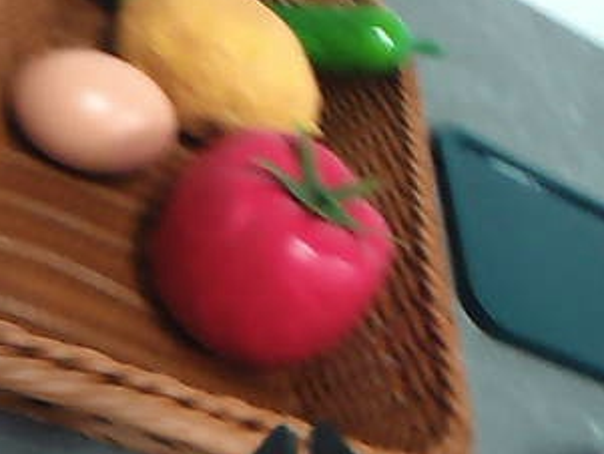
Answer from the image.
Q: Say whether the green pepper at <348, 35> sits closer to the lens than the orange round fruit at <217, 53> does.
A: nope
Q: Which one is farther, camera-wise: the pale egg at <93, 107> or the glossy red tomato at <267, 252>?
A: the pale egg
Q: What is the true 3D distance from the green pepper at <348, 35> to the pale egg at <93, 107> in millimetres?
A: approximately 143mm
Q: Work out how far point <308, 63> is from the camera's viewpoint. In millimetres, please.
A: approximately 389mm
Q: Depth of point <59, 246> from the viewer in millimetres?
A: approximately 317mm
Q: What's the depth of point <73, 318> in this frame in millimetres?
A: approximately 301mm
Q: camera to point <452, 450> distance pls
In millimetres, please.
A: approximately 280mm
Q: Kindly provide the distance between the orange round fruit at <217, 53> and point <103, 125>. In millimetres, please.
A: approximately 59mm
